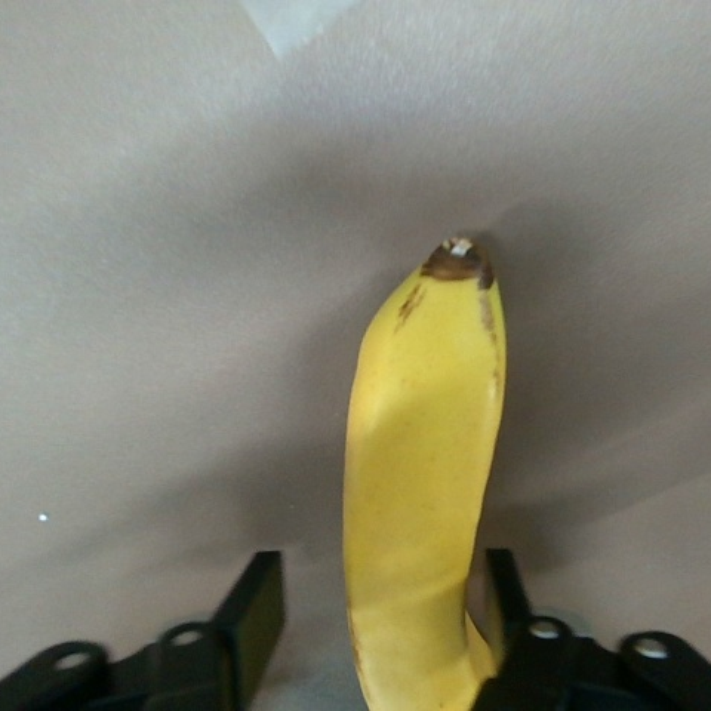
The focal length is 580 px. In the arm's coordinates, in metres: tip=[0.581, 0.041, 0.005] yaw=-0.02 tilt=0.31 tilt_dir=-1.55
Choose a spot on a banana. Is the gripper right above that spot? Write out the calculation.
Banana: pixel (425, 474)
Going straight down, the gripper lands at: (384, 579)
Gap right in the image ≈ 0.013 m
Gap up in the image ≈ 0.047 m
Image right, in the arm's axes = (cos(yaw), sin(yaw)) = (cos(-0.02), sin(-0.02)) = (1.000, -0.020)
Image up, in the arm's axes = (-sin(yaw), cos(yaw)) = (0.020, 1.000)
Move = gap right × image right + gap up × image up = 0.013 × (1.000, -0.020) + 0.047 × (0.020, 1.000) = (0.014, 0.047) m
Target = tip + move = (0.581, 0.041) + (0.014, 0.047) = (0.595, 0.088) m
Distance to move = √(0.014² + 0.047²) = 0.049 m
Lined up (within 0.02 m)? 0.049 ≥ 0.02, so no
